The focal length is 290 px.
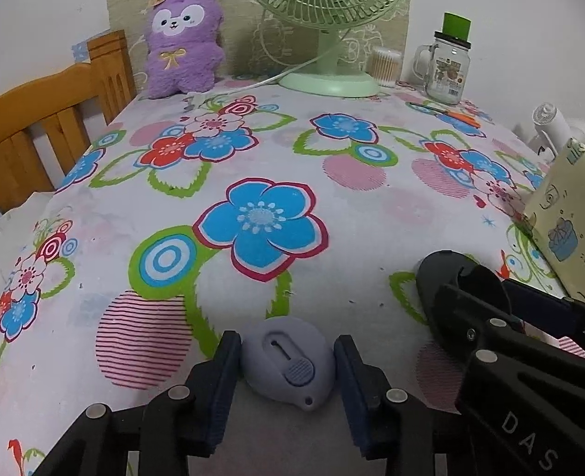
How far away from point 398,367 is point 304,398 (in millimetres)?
49

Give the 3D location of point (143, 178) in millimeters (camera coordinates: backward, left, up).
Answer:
(-222, 130, 55)

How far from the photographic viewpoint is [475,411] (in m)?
0.055

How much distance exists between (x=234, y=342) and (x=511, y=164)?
401 millimetres

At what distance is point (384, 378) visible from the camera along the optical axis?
8.3cm

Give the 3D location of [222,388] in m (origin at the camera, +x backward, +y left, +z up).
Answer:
(-0.079, 0.022, -0.047)

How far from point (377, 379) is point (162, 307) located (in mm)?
112

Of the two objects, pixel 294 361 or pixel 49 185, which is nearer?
pixel 294 361

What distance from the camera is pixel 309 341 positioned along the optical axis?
0.114 metres

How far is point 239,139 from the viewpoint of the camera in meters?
0.270

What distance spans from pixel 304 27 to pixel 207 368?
578mm

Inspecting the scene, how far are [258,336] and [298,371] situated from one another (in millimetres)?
23

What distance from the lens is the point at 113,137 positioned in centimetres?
29.6

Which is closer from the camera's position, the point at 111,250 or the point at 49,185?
the point at 111,250

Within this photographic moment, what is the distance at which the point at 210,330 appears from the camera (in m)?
0.128

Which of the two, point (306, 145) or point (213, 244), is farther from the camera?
point (306, 145)

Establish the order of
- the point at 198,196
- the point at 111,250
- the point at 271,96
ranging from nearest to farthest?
the point at 111,250, the point at 198,196, the point at 271,96

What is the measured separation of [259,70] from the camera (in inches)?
19.39

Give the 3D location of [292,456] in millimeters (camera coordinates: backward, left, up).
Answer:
(-89, 0, -87)

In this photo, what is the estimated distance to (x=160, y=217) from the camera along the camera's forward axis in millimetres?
186

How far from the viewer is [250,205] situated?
0.194m

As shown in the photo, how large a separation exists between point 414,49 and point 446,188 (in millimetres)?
474

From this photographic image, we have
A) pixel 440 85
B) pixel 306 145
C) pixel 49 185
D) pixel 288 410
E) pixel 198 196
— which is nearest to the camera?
pixel 288 410
